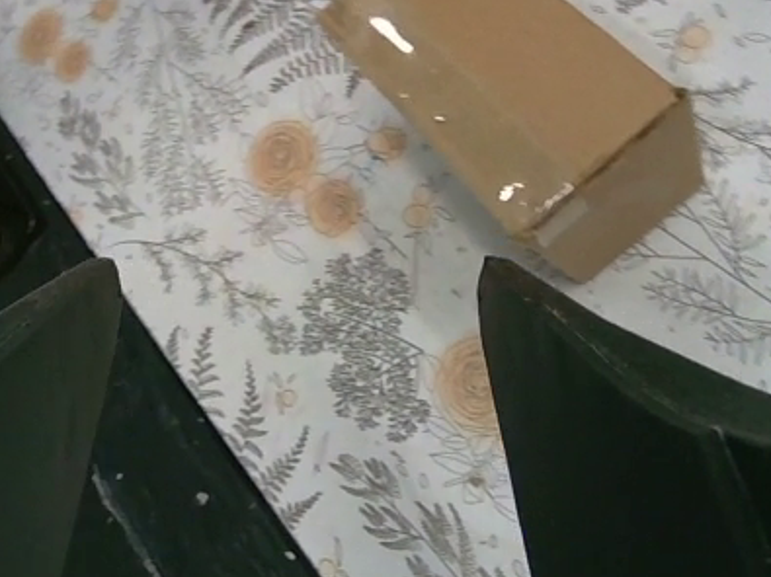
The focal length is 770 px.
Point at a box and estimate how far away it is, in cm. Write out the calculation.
Position in the image: (570, 139)
Opposite edges: (449, 160), (588, 21)
Size in pixels = sqrt((588 - 449)^2 + (160 - 21)^2) = 197 px
Physical size: about 5.7 cm
Distance from the camera = focal length * physical size / size in pixels = 770 * 5.7 / 197 = 22.3 cm
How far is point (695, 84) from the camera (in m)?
0.302
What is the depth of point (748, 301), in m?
0.274
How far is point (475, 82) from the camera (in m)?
0.235
